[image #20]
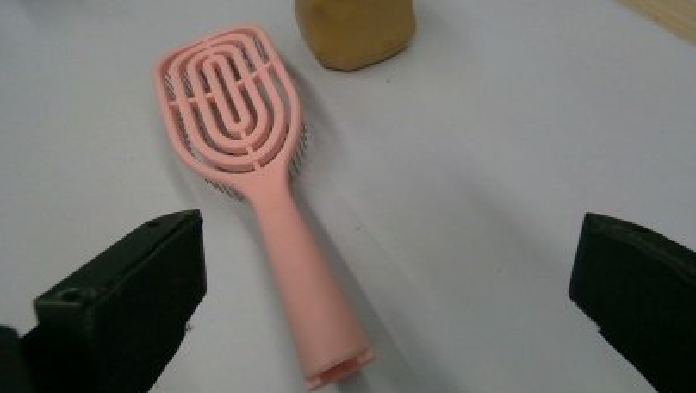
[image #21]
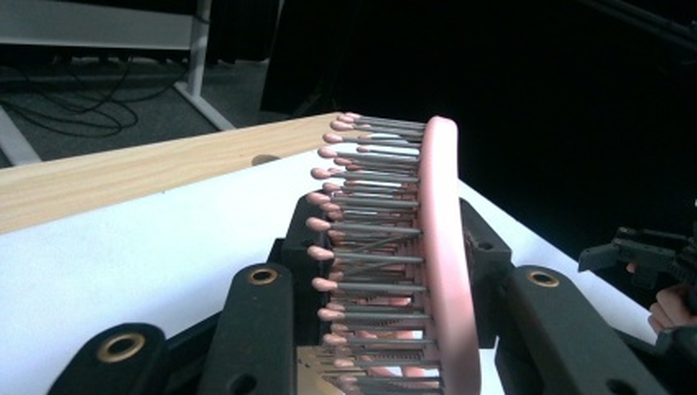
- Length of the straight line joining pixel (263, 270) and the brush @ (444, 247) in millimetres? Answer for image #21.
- 38 mm
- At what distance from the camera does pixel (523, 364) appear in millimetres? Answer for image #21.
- 70 mm
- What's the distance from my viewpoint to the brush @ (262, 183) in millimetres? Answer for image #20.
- 193 mm
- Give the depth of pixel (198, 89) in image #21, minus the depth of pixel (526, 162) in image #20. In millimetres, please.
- 1487 mm
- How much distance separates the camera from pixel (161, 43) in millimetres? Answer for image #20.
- 280 mm
